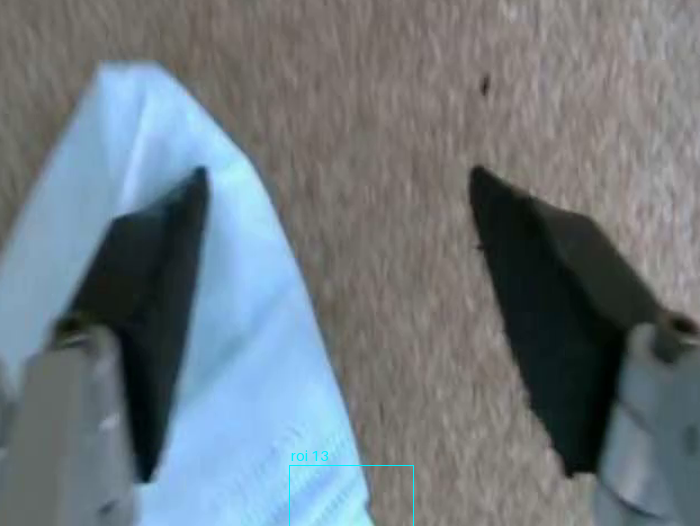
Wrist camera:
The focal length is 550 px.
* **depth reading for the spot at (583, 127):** 0.175 m
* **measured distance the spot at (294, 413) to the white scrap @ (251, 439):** 0.013 m
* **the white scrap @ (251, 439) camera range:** 0.152 m
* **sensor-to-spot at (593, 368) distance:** 0.089 m
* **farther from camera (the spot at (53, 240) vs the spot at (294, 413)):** The spot at (294, 413)
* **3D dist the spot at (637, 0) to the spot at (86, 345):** 0.178 m
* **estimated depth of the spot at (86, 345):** 0.075 m
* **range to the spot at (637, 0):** 0.177 m
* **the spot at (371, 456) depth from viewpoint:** 0.165 m
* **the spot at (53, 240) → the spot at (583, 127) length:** 0.155 m
